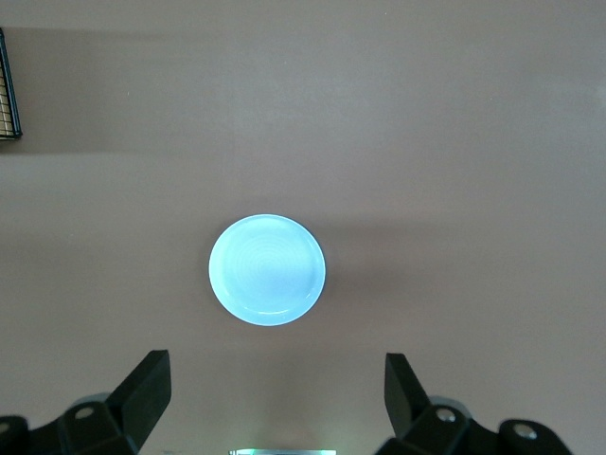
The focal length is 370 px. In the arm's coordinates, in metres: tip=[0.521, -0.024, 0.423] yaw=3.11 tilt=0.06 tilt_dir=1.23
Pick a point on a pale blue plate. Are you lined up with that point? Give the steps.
Pale blue plate: pixel (266, 264)
Going straight down, the gripper lands at: (300, 220)
Gap right in the picture ≈ -0.057 m
Gap up in the picture ≈ -0.072 m
Picture right, in the arm's axes = (cos(yaw), sin(yaw)) = (cos(3.11), sin(3.11)) = (-1.000, 0.032)
Picture up, in the arm's axes = (-sin(yaw), cos(yaw)) = (-0.032, -1.000)
Move = gap right × picture right + gap up × picture up = -0.057 × (-1.000, 0.032) + (-0.072) × (-0.032, -1.000) = (0.059, 0.070) m
Target = tip + move = (0.521, -0.024) + (0.059, 0.070) = (0.580, 0.046) m
Distance to move = √(0.059² + 0.070²) = 0.092 m
Lined up (within 0.02 m)? 0.092 ≥ 0.02, so no
